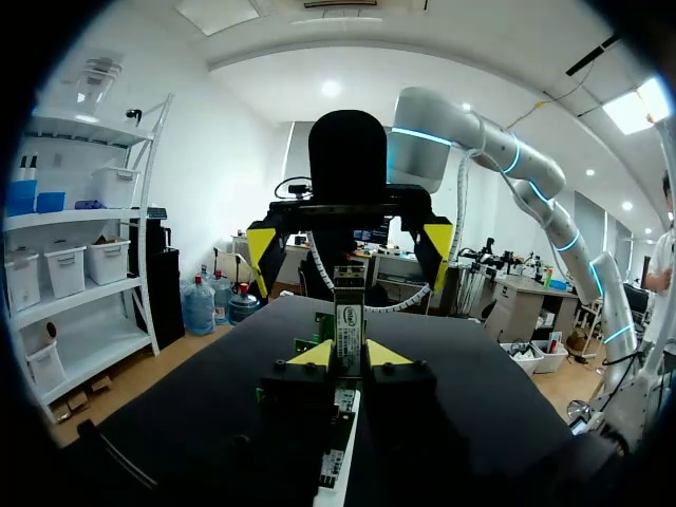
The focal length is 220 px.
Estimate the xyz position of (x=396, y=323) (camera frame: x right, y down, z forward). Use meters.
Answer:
(0.139, 0.190, 0.615)

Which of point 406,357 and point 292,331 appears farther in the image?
point 292,331

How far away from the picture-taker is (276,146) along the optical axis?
304.7 cm

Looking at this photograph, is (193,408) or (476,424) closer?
(193,408)

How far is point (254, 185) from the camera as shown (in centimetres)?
282.4

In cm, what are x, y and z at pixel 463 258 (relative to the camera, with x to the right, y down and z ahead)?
(146.6, 0.0, 257.9)

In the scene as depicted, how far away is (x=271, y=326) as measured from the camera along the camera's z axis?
19.69 inches

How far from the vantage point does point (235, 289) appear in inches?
74.37

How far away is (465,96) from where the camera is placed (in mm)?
1585

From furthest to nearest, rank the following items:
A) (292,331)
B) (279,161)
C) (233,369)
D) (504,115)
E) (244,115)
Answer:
(279,161)
(244,115)
(504,115)
(292,331)
(233,369)

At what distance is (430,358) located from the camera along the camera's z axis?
436mm

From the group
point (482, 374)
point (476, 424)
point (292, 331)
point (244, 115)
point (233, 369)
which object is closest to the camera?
point (476, 424)

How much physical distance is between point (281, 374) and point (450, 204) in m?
3.20

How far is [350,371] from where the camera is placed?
102 millimetres

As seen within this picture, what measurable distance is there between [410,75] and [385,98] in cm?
56.8

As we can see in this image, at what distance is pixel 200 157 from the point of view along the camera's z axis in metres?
1.72

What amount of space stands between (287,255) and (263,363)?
9.723 feet

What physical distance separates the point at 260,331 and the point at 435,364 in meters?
0.40

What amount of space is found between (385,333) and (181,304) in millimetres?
1638

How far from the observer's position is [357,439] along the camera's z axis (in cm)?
21.5

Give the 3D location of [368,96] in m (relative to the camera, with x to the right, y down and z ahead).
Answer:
(0.225, -1.858, 2.057)

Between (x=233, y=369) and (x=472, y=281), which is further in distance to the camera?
(x=472, y=281)

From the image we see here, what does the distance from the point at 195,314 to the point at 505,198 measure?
393.6 cm
